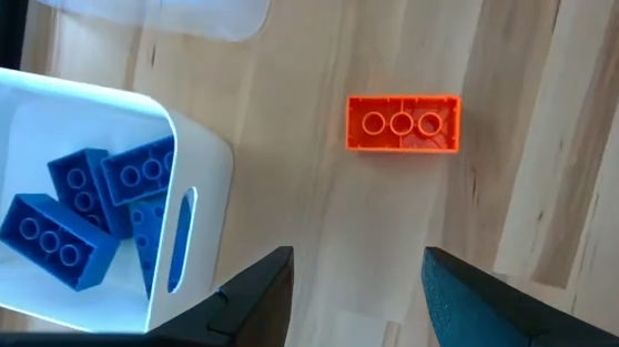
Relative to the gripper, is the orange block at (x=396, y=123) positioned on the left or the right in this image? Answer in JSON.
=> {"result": "right"}
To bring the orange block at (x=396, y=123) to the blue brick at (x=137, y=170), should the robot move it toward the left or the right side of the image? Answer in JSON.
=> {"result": "left"}
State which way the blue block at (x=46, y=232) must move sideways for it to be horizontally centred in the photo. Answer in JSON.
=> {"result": "right"}
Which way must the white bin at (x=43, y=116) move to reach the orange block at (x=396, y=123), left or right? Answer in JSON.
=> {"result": "right"}
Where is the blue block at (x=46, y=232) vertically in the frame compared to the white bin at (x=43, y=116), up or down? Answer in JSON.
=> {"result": "down"}
